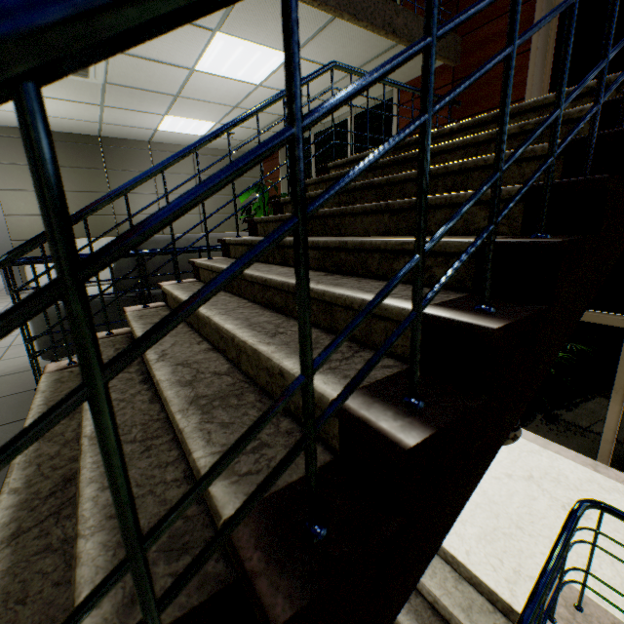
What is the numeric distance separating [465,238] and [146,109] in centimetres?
662

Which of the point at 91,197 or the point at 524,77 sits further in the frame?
the point at 91,197

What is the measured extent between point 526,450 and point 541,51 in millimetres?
4795

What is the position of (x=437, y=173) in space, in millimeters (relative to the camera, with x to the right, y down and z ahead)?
(664, -736, 1653)

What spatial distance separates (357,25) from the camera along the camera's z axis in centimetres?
337

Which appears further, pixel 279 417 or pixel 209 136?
pixel 209 136

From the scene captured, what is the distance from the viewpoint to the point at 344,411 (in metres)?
0.72

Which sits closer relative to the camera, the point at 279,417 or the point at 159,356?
the point at 279,417

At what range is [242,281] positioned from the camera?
1.94m

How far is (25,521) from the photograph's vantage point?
42.1 inches

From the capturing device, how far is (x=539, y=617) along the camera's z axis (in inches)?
81.0

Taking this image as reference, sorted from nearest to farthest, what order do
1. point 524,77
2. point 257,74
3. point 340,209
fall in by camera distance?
1. point 340,209
2. point 524,77
3. point 257,74

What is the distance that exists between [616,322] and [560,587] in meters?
2.82

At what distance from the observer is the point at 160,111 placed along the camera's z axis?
571 centimetres

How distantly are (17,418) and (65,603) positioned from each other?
172 centimetres

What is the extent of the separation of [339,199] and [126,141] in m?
7.36

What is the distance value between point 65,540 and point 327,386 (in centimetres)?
100

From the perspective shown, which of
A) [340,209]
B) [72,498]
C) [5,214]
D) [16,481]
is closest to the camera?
[72,498]

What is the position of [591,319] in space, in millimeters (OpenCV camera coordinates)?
(3326, 87, 3715)

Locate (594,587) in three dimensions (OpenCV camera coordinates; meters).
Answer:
(2.26, 2.20, 2.50)

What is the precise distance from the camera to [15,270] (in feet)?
21.6

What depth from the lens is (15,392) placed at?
236 centimetres

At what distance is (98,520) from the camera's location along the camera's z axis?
34.0 inches
